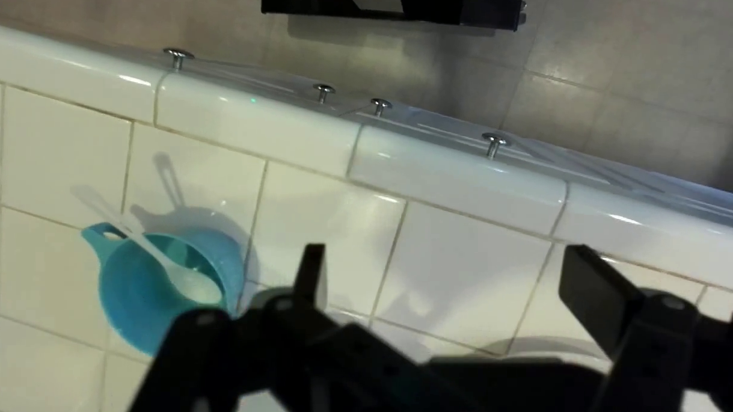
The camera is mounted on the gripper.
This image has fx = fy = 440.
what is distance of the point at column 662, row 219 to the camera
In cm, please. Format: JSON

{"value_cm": 31.2}

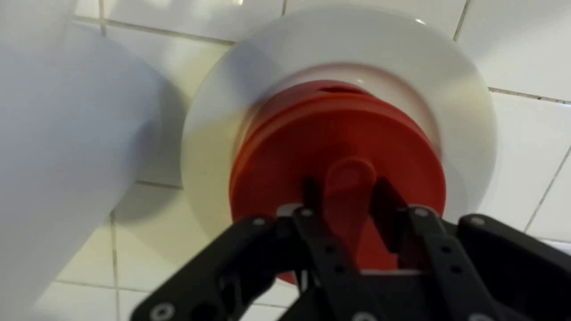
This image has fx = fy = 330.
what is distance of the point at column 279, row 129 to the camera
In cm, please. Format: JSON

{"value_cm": 15.3}

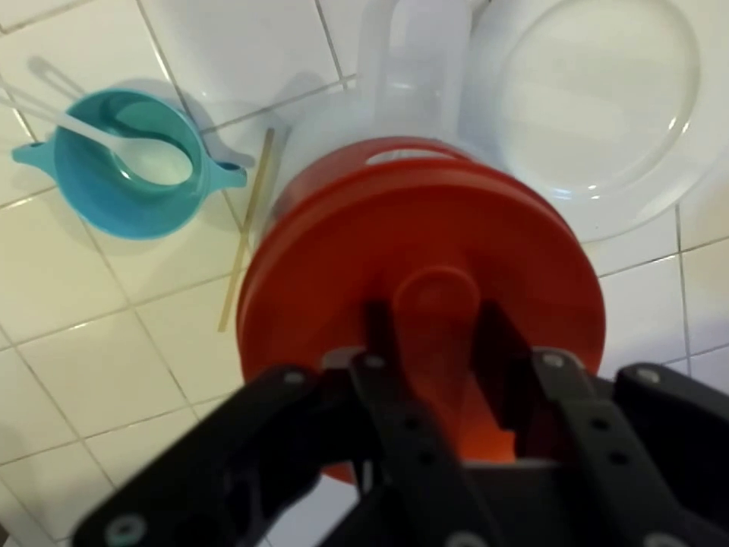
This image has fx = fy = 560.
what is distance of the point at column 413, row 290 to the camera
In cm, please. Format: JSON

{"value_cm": 15.5}

